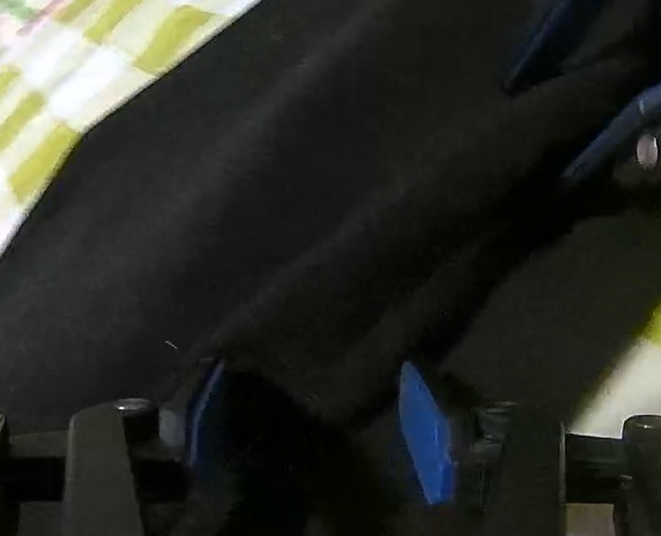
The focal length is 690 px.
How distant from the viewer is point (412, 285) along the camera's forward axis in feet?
0.55

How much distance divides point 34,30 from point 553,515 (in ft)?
2.14

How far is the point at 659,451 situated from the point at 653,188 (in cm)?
9.3

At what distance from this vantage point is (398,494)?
14.4cm

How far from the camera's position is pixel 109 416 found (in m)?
0.10

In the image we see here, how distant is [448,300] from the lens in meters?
0.16

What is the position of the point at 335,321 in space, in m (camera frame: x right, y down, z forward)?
(0.001, 0.012, 0.158)

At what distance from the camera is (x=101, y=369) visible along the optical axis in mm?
187

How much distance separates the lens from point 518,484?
0.265ft

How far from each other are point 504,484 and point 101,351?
139 mm

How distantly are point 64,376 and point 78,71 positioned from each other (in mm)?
331

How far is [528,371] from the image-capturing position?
148mm

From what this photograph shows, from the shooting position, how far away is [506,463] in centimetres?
8.6

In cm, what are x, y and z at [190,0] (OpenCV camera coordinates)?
(-9.1, -17.3, 41.9)

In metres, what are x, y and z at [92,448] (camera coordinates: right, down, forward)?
(-0.032, 0.025, 0.088)

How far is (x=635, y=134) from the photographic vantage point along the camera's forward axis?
0.506 feet

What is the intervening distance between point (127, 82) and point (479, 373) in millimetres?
313
